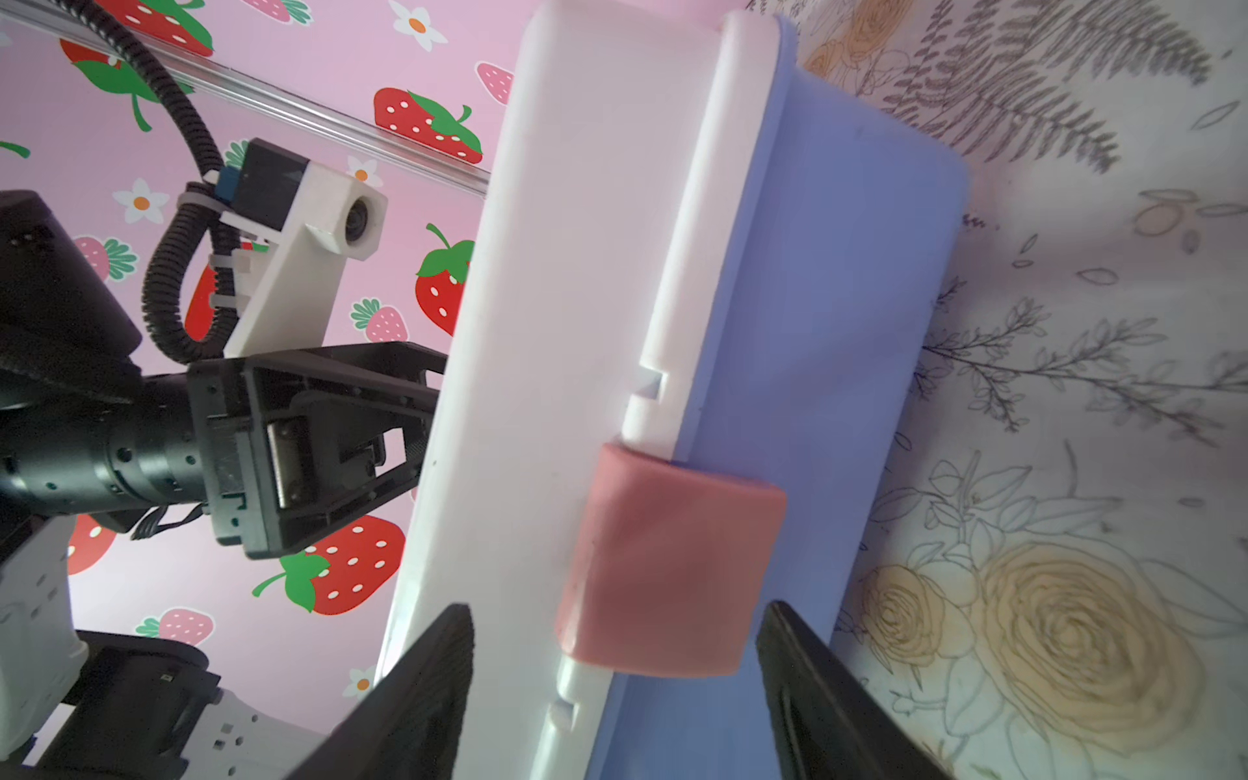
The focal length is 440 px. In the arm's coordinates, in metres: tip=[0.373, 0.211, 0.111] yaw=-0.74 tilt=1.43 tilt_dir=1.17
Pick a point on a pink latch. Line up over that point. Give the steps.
Pink latch: pixel (669, 566)
Going straight down, the gripper lands at: (640, 632)
Gap right in the image ~ 0.010 m
Gap up in the image ~ 0.010 m
Image right, in the arm's axes = (cos(yaw), sin(yaw)) = (cos(-0.74), sin(-0.74)) = (0.738, -0.674)
Image up, in the arm's axes = (-sin(yaw), cos(yaw)) = (0.674, 0.738)
Move = gap right * image right + gap up * image up = 0.010 * (0.738, -0.674) + 0.010 * (0.674, 0.738) = (0.014, 0.001) m
Target = tip + move = (0.373, 0.211) + (0.014, 0.001) = (0.387, 0.212) m
Length of the move = sqrt(0.014**2 + 0.001**2) = 0.014 m
Lined up before the move (within 0.02 m)? 0.014 < 0.02, so yes
